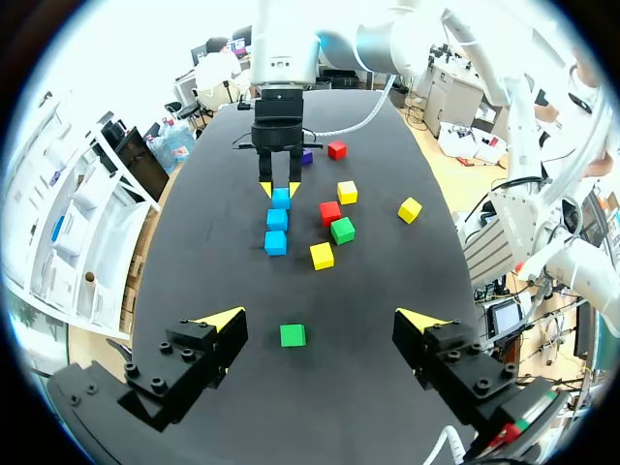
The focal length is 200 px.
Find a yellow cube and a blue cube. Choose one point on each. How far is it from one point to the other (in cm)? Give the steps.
Yellow cube: at (322, 254), depth ≈ 31.2 cm
Blue cube: at (274, 237), depth ≈ 32.9 cm
Gap across the image ≈ 8.1 cm
Depth gap = 32.9 - 31.2 = 1.7 cm
Total distance = √(gap across the image² + depth gap²) = √(8.1² + 1.7²) = 8.3 cm
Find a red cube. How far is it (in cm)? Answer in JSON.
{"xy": [330, 210], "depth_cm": 34.6}
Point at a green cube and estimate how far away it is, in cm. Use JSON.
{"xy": [343, 232], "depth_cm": 32.6}
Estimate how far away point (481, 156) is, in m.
1.502
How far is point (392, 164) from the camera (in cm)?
43.7
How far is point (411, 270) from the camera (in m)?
0.317
